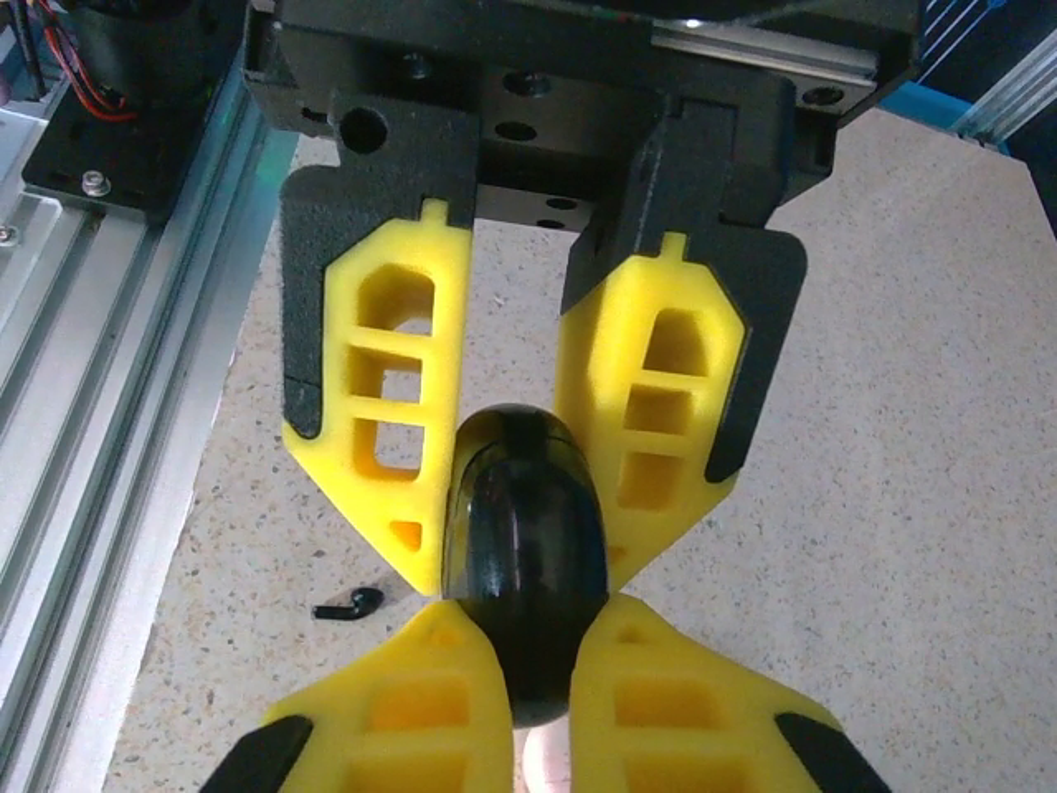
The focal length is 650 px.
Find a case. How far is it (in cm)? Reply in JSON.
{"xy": [521, 498], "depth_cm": 8.7}
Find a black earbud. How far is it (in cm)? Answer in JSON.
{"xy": [349, 607], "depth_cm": 30.4}
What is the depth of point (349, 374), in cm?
9.4
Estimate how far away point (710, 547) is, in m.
0.377
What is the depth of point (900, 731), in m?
0.365
